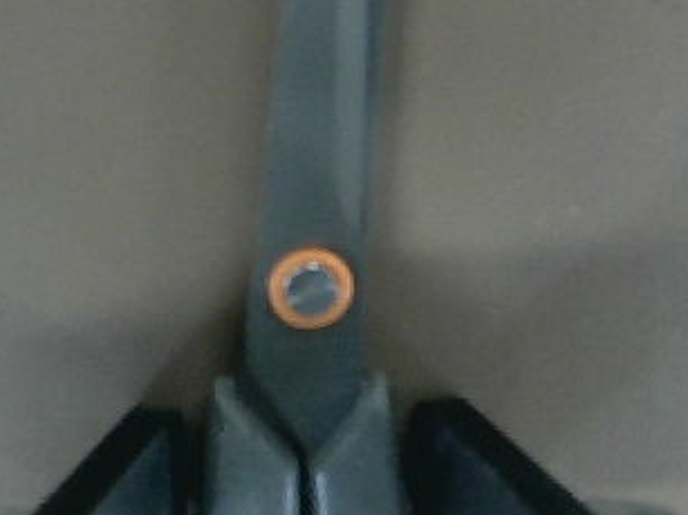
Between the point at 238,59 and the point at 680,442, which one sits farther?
the point at 680,442

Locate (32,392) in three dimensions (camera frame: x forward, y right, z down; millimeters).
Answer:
(141, -43, 19)

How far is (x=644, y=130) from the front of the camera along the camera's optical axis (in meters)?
0.142

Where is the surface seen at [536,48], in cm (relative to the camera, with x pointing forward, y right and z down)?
(13.5, 2.5, -2.7)

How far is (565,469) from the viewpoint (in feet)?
0.521

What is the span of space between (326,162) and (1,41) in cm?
4.4

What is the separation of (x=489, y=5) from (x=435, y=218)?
2.9cm

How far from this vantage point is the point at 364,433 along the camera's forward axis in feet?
0.450

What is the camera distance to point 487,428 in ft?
0.489

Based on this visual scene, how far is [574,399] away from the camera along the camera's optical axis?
155 mm

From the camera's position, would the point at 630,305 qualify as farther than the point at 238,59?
Yes

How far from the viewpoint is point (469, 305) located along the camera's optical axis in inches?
5.79

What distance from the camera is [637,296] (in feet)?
0.494

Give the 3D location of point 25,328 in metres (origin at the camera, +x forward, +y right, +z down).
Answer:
(0.138, -0.043, 0.010)

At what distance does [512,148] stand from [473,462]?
0.041m

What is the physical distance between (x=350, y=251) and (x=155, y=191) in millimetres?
27

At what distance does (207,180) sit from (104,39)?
0.023 meters

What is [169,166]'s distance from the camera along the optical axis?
133 mm

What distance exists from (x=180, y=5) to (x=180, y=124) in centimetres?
1.5

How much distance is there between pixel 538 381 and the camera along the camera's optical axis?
0.502 ft
